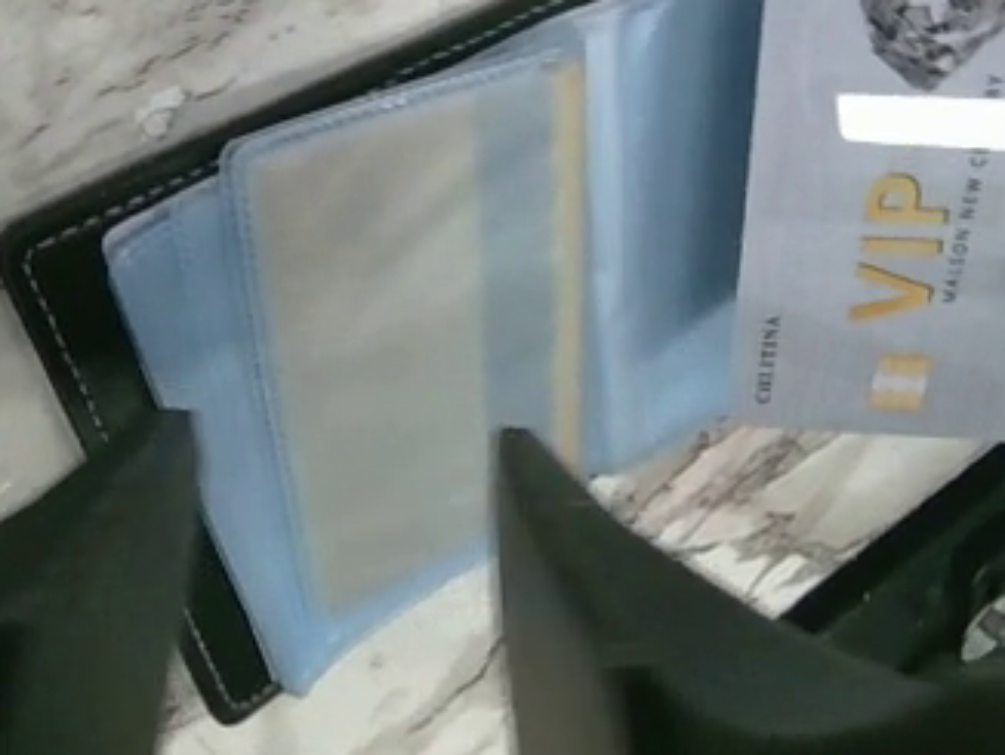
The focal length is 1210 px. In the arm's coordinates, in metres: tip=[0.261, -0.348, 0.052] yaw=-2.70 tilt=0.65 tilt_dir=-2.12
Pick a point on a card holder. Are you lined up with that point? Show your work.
Card holder: pixel (50, 251)
Going straight down, the gripper lands at: (237, 358)
Offset right in the picture ≈ -0.021 m
Offset up in the picture ≈ 0.020 m
Picture right, in the arm's axes = (cos(yaw), sin(yaw)) = (cos(-2.70), sin(-2.70)) = (-0.904, -0.427)
Picture up, in the arm's axes = (-sin(yaw), cos(yaw)) = (0.427, -0.904)
Move = offset right * picture right + offset up * picture up = -0.021 * (-0.904, -0.427) + 0.020 * (0.427, -0.904) = (0.028, -0.009) m
New position = tip + move = (0.261, -0.348) + (0.028, -0.009) = (0.289, -0.357) m
Length of the move = sqrt(0.028^2 + (-0.009)^2) = 0.029 m
Lined up (within 0.02 m)? 0.029 >= 0.02, so no
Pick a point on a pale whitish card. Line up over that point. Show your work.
Pale whitish card: pixel (954, 87)
Going straight down, the gripper lands at: (237, 358)
Offset right in the picture ≈ 0.097 m
Offset up in the picture ≈ 0.030 m
Picture right, in the arm's axes = (cos(yaw), sin(yaw)) = (cos(-2.70), sin(-2.70)) = (-0.904, -0.427)
Picture up, in the arm's axes = (-sin(yaw), cos(yaw)) = (0.427, -0.904)
Move = offset right * picture right + offset up * picture up = 0.097 * (-0.904, -0.427) + 0.030 * (0.427, -0.904) = (-0.075, -0.069) m
New position = tip + move = (0.261, -0.348) + (-0.075, -0.069) = (0.186, -0.417) m
Length of the move = sqrt((-0.075)^2 + (-0.069)^2) = 0.102 m
Already lined up (within 0.02 m)? 0.102 >= 0.02, so no
